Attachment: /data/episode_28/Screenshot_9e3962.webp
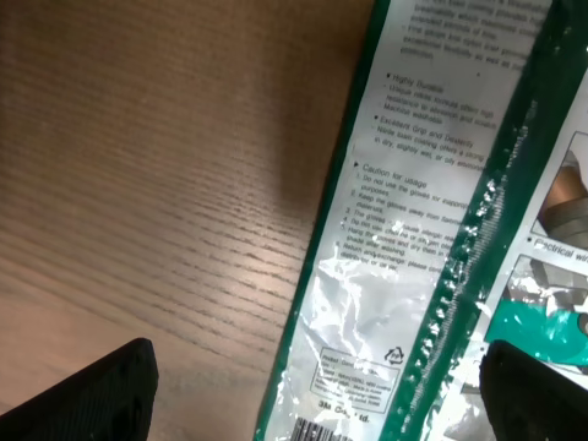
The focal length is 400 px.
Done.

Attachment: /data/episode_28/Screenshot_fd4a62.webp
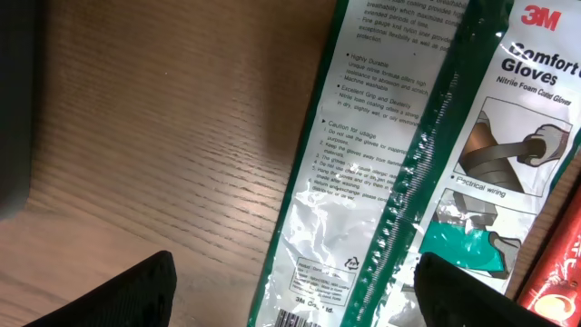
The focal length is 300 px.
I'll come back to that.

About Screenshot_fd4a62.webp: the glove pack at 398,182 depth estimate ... 154 mm
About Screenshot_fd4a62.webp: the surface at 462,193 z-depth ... 149 mm
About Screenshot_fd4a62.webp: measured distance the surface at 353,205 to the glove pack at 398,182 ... 27 mm
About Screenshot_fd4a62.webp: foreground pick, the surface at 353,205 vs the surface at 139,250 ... the surface at 353,205
